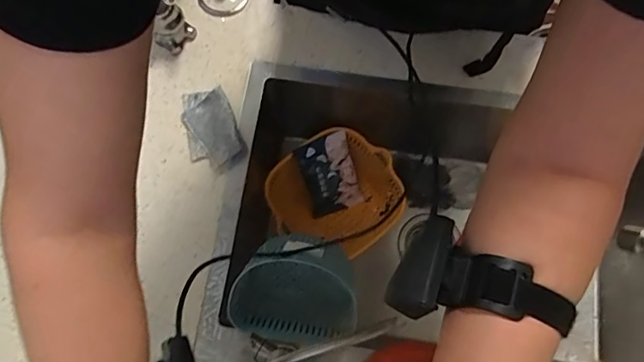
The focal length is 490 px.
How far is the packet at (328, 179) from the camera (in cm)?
83.7
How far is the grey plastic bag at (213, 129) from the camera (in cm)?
68.2
